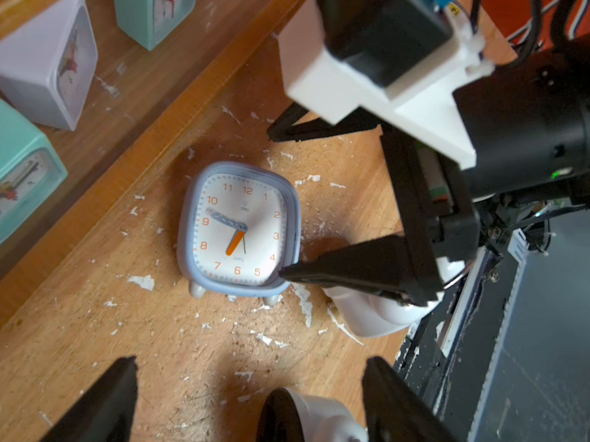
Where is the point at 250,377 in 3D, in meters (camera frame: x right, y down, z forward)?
(-0.037, 0.114, 0.258)

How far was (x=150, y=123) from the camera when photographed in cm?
23.4

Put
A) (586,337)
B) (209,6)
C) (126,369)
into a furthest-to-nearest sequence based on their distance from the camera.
(586,337), (209,6), (126,369)

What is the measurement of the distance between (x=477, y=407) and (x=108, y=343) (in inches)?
14.89

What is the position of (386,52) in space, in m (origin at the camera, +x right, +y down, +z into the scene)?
(0.029, -0.052, 0.107)

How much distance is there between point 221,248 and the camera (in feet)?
0.754

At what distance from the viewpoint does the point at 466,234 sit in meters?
0.172

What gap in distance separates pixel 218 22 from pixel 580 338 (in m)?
0.611

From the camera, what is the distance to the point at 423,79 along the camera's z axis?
11.3 centimetres

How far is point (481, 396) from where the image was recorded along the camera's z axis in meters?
0.395

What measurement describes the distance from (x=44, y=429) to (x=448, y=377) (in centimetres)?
36.0

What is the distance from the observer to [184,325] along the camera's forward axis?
0.234m

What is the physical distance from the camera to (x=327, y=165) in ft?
1.071

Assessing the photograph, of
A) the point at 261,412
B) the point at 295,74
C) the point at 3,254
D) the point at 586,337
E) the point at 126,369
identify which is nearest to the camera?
the point at 126,369

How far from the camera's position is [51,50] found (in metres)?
0.137

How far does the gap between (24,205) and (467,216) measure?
23.6 centimetres

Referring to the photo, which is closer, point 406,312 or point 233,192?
point 406,312

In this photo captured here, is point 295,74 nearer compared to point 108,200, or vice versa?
point 295,74

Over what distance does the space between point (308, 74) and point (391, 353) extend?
294mm

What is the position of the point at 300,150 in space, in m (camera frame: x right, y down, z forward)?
(0.004, -0.066, 0.311)

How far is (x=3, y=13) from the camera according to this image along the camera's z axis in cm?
7.0

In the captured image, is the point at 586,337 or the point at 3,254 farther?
the point at 586,337

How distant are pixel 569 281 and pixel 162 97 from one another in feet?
1.967
